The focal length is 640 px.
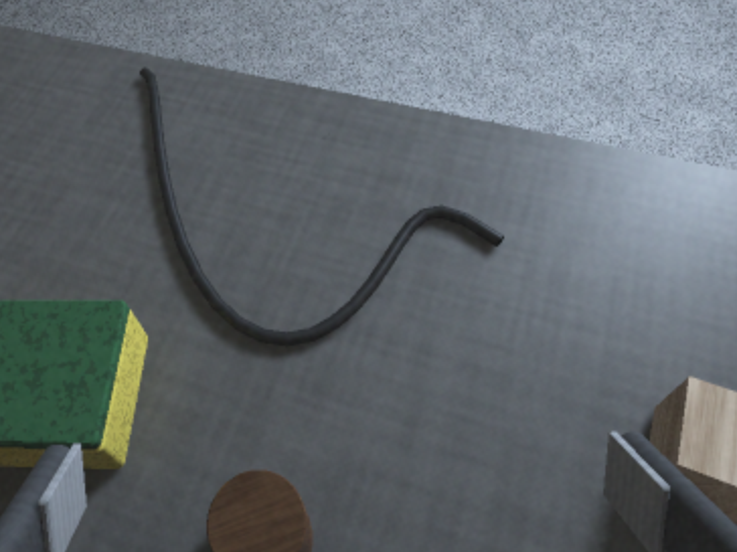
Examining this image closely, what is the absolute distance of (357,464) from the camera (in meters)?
0.243

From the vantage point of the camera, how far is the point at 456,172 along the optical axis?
0.311 metres

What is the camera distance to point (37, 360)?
0.225 meters

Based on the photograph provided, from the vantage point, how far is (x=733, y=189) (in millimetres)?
308

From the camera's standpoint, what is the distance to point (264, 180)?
1.011 feet

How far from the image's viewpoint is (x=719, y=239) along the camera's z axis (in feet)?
0.964

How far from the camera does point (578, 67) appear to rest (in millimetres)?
1314
